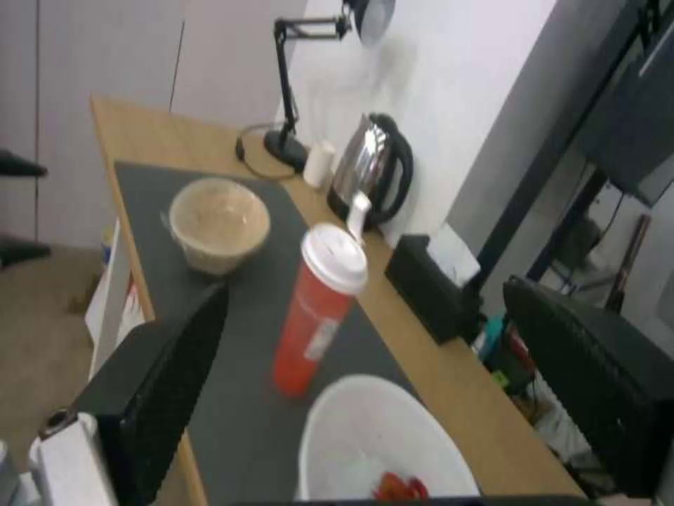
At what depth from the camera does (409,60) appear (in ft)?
3.21

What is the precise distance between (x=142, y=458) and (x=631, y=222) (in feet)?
10.16

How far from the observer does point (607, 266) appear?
242.7 cm

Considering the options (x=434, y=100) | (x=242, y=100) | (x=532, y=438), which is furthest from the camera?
(x=242, y=100)

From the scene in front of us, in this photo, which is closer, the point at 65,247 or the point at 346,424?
the point at 346,424

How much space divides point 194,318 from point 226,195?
59.7 centimetres

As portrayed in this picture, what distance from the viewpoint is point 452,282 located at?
2.663ft

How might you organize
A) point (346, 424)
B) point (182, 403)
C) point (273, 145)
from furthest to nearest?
1. point (273, 145)
2. point (346, 424)
3. point (182, 403)

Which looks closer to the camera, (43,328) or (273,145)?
(273,145)

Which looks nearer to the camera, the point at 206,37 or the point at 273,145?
the point at 273,145

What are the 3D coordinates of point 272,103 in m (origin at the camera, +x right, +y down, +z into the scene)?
(-0.281, -0.491, 1.473)

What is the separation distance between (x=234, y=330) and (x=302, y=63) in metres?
1.06

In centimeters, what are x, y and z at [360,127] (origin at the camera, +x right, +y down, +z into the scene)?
(6.3, -26.5, 94.4)

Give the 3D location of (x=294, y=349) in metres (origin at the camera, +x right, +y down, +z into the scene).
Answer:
(-0.059, 0.097, 0.467)

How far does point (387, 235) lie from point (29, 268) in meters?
1.47

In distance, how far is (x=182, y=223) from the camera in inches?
21.90

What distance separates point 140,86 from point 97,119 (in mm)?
695

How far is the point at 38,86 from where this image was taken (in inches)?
47.47

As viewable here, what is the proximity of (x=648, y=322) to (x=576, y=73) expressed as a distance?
8.260ft

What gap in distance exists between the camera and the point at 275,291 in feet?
2.11

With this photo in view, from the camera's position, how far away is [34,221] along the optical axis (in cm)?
144.3

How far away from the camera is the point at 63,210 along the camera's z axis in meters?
1.48

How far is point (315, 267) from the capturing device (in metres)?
0.41
